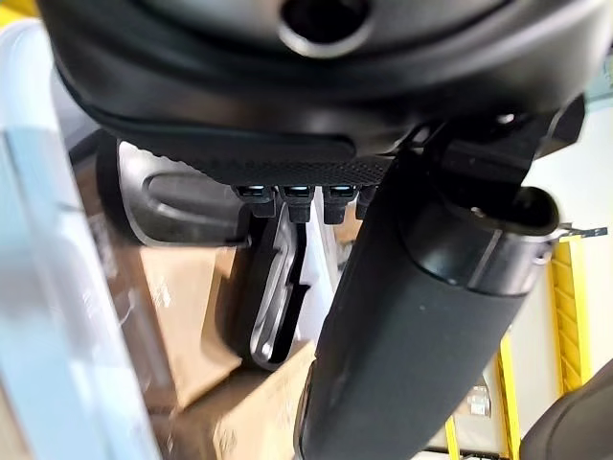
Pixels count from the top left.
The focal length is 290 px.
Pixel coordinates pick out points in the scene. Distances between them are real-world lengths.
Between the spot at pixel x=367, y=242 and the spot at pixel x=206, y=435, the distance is 38cm.
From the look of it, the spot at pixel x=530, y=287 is 6cm from the camera.
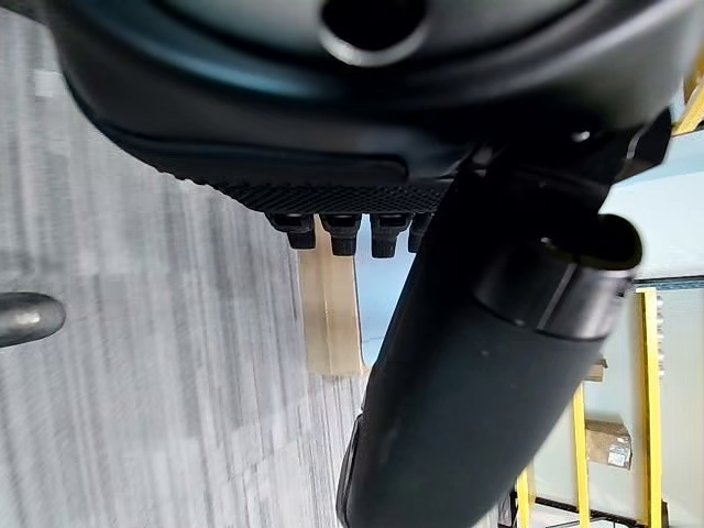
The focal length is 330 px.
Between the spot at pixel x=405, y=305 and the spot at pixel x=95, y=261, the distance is 67cm.
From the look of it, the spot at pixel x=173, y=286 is 66cm from the camera.
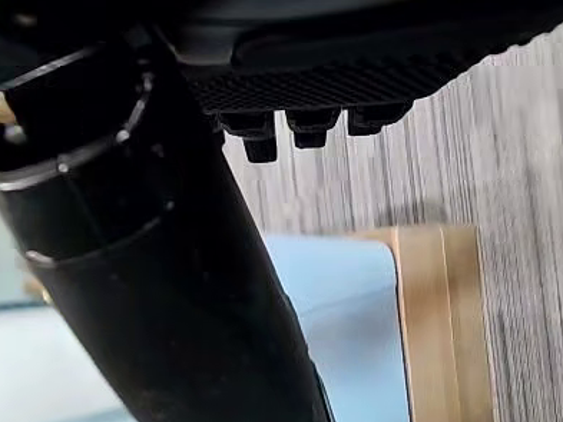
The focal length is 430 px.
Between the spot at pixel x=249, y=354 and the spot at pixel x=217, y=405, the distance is 1cm.
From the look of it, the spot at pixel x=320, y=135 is 15cm from the camera.
